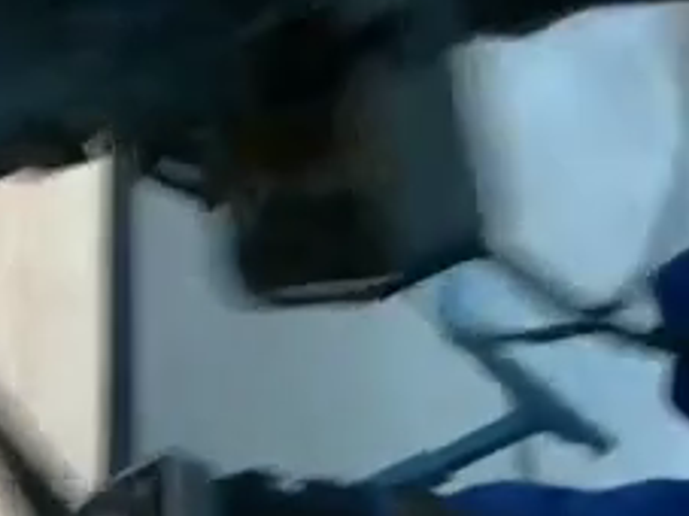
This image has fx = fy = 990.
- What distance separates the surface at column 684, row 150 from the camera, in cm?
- About 413.3 centimeters.
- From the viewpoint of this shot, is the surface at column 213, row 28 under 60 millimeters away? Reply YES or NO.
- NO.
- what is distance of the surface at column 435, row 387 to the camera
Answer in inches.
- About 85.7 inches.
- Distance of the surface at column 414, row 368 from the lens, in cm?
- About 215.8 centimeters.
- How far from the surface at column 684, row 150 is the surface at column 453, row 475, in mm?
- About 3464 millimeters.
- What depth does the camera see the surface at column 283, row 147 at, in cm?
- About 18.9 centimeters.
